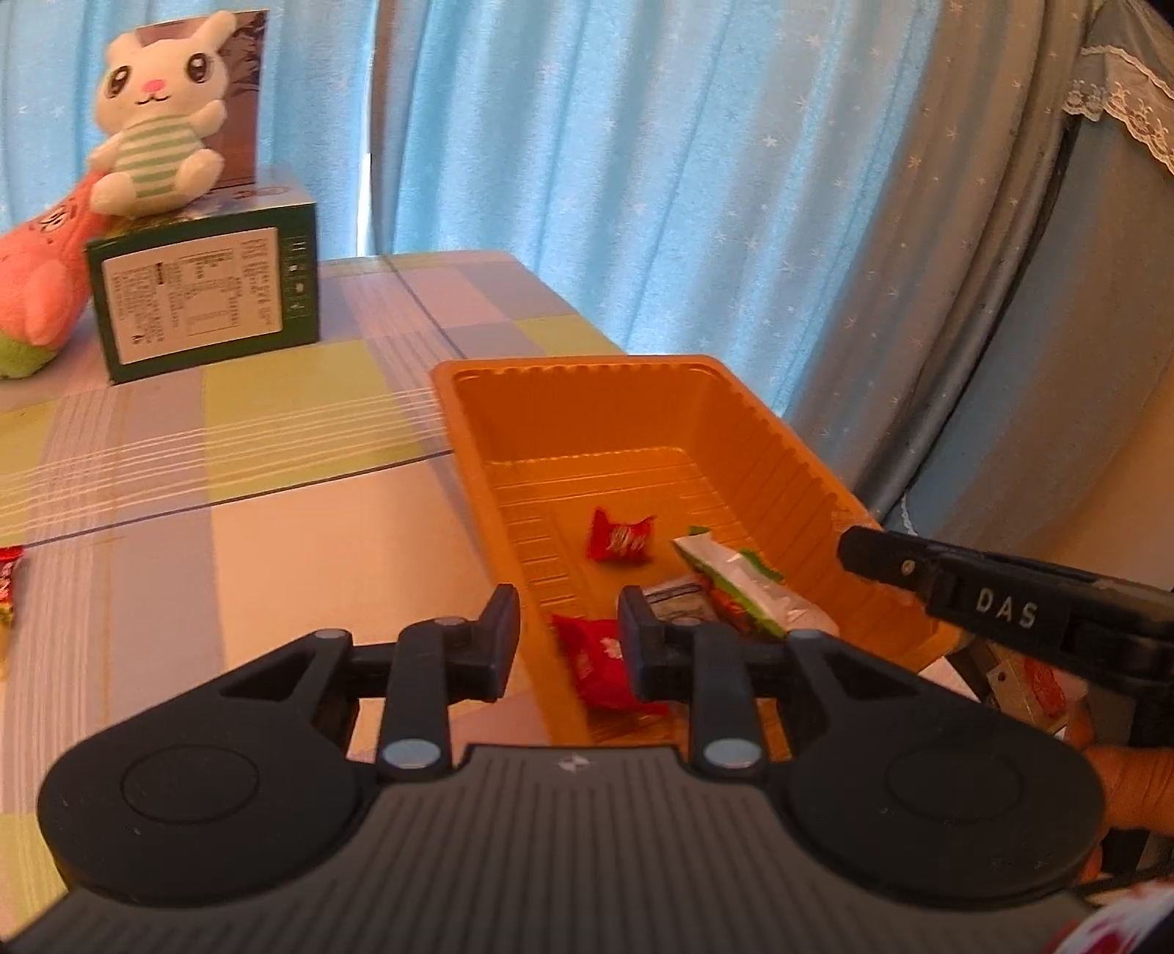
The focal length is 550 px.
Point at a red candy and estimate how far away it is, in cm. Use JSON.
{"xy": [613, 541], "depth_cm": 30.8}
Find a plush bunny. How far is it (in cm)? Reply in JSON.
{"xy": [165, 150], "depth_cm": 28.7}
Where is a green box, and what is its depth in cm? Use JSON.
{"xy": [218, 279], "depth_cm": 35.7}
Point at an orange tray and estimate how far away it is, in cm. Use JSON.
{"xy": [552, 439], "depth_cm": 37.1}
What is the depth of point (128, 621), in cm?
20.9
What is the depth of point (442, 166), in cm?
68.0
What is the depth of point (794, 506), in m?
0.326
